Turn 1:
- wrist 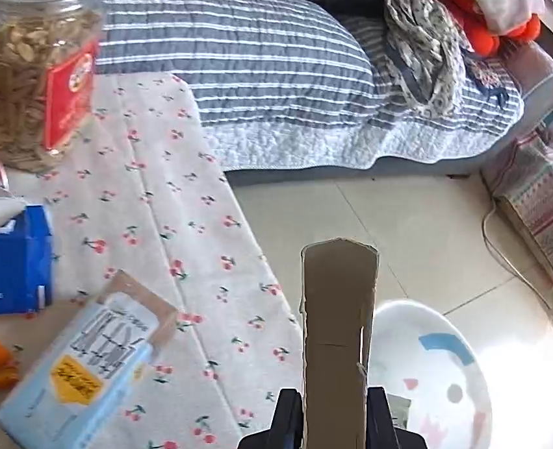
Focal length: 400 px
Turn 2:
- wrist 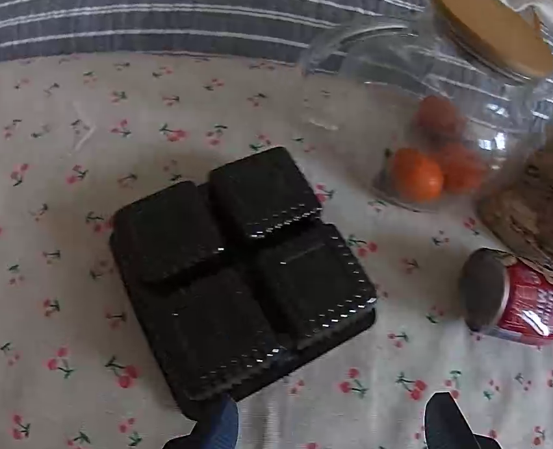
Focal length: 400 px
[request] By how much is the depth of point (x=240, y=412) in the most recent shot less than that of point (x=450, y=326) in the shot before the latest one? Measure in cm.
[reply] 20.9 cm
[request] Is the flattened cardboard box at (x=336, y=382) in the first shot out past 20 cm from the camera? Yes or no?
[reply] no
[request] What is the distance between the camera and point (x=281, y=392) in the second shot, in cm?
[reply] 19.0 cm
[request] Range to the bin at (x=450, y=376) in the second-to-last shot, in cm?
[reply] 38.8 cm
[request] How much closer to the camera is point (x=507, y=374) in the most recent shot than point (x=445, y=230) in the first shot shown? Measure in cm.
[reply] 84.1 cm
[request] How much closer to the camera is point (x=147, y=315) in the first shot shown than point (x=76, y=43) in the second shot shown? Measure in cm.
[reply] 7.1 cm
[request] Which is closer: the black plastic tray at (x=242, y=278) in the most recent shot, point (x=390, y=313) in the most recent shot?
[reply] the black plastic tray at (x=242, y=278) in the most recent shot
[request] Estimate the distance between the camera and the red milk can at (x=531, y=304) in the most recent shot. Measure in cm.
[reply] 19.1 cm
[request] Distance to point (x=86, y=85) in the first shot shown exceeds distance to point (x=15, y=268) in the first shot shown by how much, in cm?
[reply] 9.2 cm
